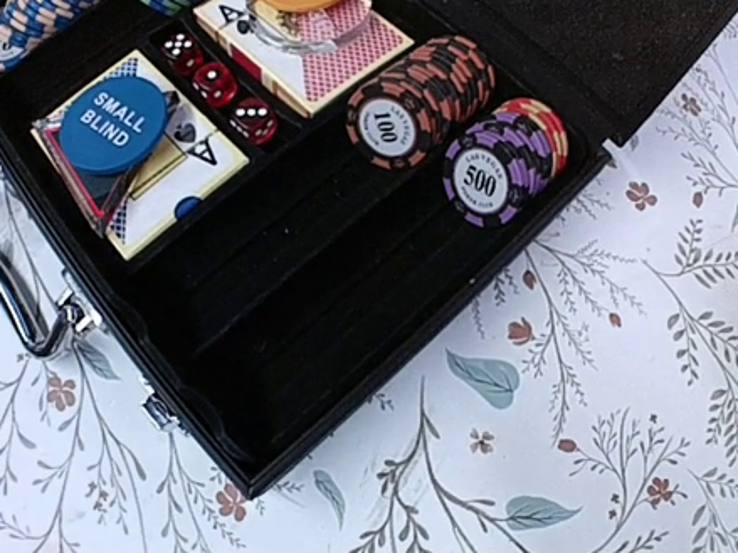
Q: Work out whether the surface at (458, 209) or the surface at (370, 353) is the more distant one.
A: The surface at (458, 209), I'd say.
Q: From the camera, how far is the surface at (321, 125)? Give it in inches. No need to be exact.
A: Depth: 9 in.
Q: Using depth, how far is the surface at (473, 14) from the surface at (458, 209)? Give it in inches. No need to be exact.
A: The distance is about 4 in.
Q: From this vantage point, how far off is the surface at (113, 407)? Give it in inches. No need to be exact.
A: That's 9 in.
